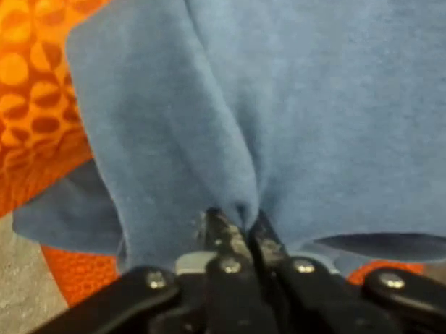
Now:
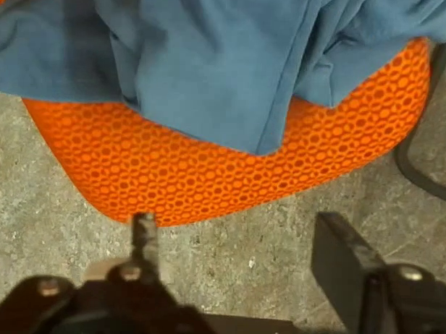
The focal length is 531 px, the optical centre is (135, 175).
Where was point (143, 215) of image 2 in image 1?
on the gripper
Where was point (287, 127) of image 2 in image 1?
hidden
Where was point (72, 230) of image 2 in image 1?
out of view
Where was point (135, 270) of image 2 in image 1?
on the gripper
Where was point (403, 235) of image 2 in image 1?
out of view
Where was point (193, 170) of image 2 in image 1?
hidden
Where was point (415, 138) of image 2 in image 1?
hidden
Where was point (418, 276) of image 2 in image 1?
on the gripper
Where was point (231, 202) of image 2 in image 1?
out of view
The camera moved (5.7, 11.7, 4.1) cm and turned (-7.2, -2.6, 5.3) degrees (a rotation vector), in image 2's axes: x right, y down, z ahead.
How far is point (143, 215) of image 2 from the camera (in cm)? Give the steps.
Match in image 1: it moves with the camera, so can't triangulate
Estimated depth ≈ 15.7 cm
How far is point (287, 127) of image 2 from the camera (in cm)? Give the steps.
Match in image 1: hidden, so can't triangulate
Estimated depth ≈ 68.3 cm
